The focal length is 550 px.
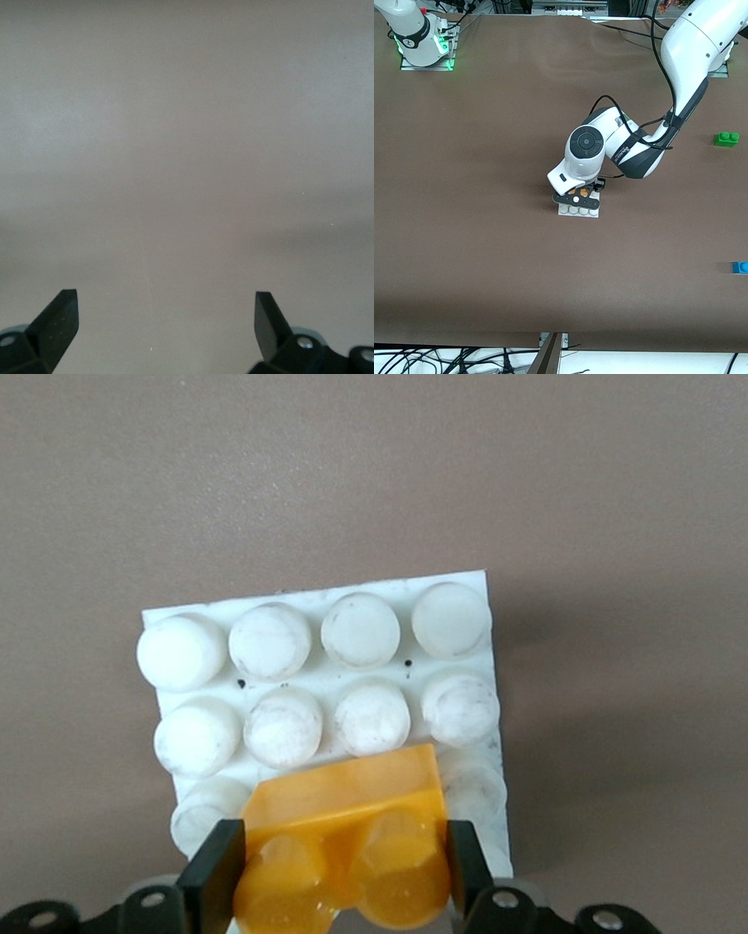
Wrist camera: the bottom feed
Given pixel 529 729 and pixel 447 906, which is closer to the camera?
pixel 447 906

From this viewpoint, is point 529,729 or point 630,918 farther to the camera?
point 529,729

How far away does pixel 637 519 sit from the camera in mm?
203

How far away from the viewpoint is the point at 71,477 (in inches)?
7.79

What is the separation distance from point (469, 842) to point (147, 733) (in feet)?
0.451

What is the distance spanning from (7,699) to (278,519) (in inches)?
5.00

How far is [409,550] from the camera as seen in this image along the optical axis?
0.204 m

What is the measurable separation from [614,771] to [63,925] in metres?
0.194

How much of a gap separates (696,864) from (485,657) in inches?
5.09

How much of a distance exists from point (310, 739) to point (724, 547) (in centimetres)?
17.2

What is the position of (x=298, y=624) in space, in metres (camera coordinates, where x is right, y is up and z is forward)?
(-0.026, 0.010, 0.190)

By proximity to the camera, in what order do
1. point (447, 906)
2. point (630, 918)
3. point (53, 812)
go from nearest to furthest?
point (630, 918), point (447, 906), point (53, 812)

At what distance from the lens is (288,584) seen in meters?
0.207

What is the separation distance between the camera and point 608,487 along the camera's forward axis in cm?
20.1

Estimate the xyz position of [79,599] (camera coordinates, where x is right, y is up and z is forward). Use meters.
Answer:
(-0.111, 0.021, 0.206)

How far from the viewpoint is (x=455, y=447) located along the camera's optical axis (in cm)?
19.8

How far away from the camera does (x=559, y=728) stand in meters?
0.216

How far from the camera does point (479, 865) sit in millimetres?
131

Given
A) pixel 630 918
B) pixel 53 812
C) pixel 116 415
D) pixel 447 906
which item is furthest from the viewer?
pixel 53 812

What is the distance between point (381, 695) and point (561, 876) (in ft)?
0.371

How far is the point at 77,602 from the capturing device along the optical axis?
20.6 cm

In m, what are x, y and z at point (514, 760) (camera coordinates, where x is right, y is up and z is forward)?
(0.056, -0.042, 0.219)

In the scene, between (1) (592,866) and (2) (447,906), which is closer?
(2) (447,906)
